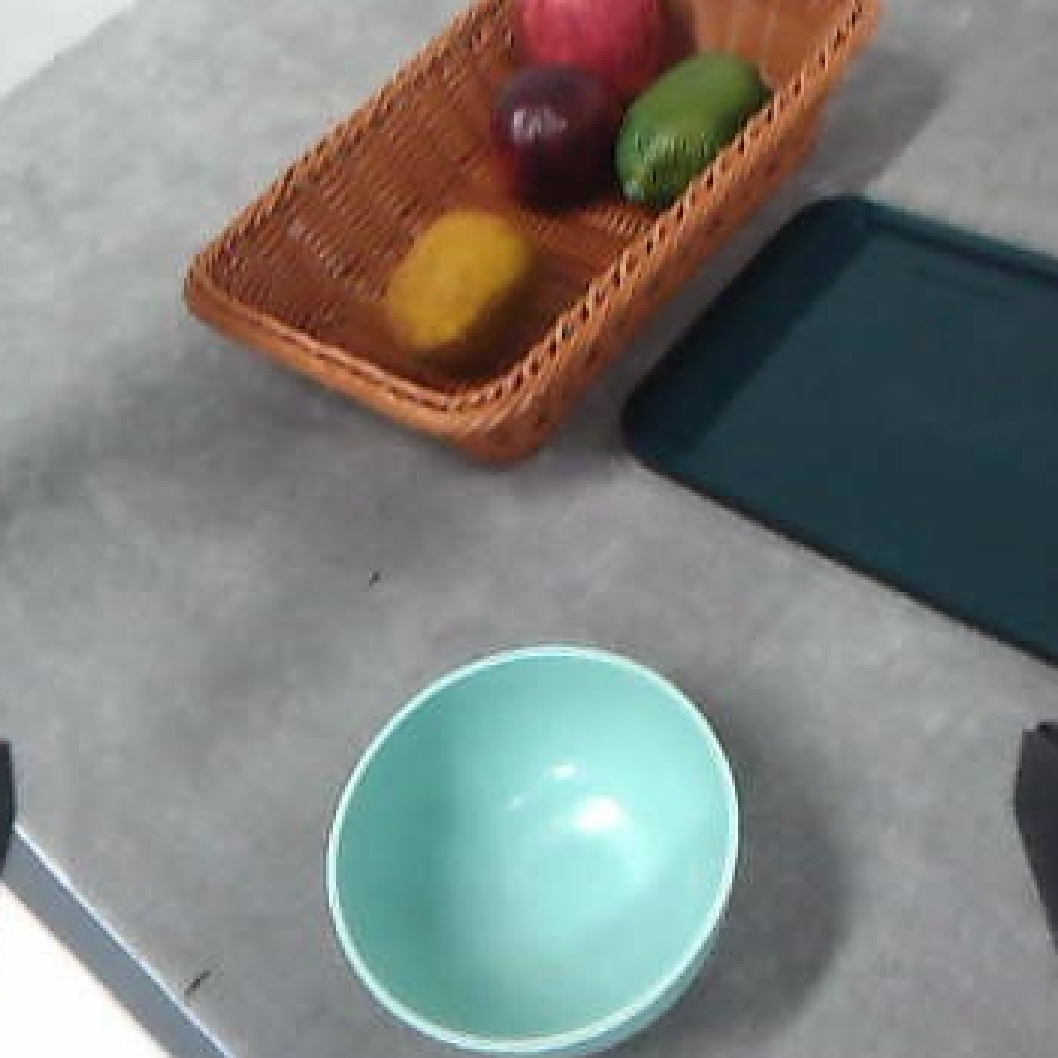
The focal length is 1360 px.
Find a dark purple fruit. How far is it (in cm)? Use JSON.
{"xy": [554, 122], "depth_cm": 59.2}
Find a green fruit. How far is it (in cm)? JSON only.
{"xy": [693, 107], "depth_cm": 57.4}
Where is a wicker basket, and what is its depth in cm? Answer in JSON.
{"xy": [297, 267], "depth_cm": 62.0}
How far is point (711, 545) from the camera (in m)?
0.502
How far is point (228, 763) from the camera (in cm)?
49.4
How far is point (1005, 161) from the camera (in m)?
0.592
